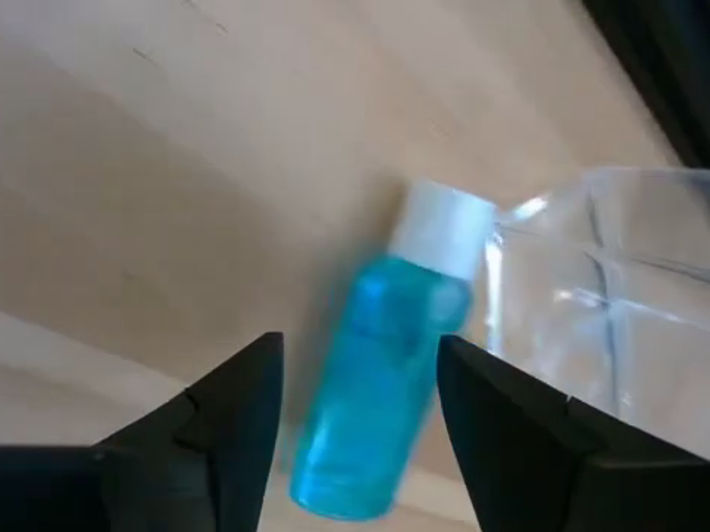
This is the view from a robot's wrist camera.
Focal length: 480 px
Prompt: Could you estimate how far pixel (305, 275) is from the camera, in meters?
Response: Roughly 0.117 m from the viewpoint.

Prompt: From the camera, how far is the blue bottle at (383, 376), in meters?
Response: Roughly 0.115 m.

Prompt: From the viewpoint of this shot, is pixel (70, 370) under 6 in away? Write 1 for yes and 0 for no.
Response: 1

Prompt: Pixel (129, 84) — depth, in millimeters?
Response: Close to 87 mm.

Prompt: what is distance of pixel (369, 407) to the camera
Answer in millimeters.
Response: The camera is 116 mm from pixel (369, 407).

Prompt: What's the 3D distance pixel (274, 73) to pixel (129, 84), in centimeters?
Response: They're about 3.0 cm apart.

